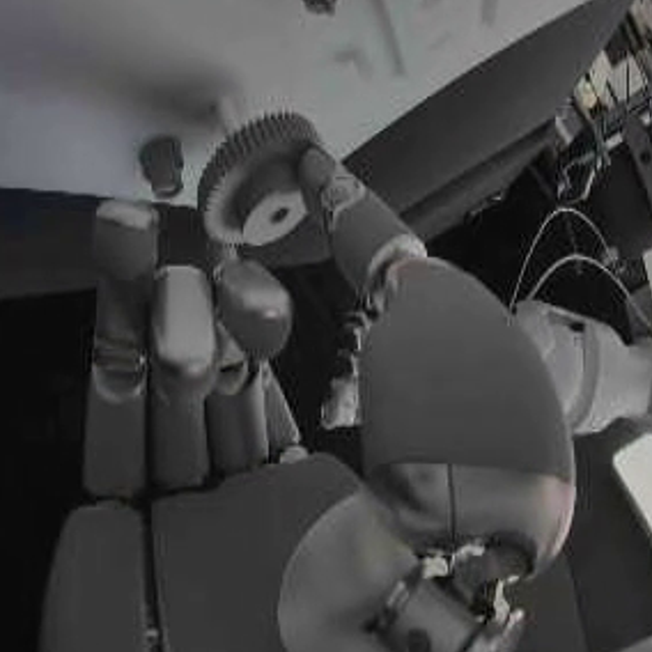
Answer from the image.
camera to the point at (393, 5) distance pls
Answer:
~10.7 cm
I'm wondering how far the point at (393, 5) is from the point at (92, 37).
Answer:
~12.4 cm
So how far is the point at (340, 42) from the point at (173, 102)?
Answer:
~8.4 cm
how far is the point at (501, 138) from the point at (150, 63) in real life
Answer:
~57.0 cm
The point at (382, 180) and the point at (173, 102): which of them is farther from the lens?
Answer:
the point at (382, 180)
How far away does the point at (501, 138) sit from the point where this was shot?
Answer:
~46.4 cm
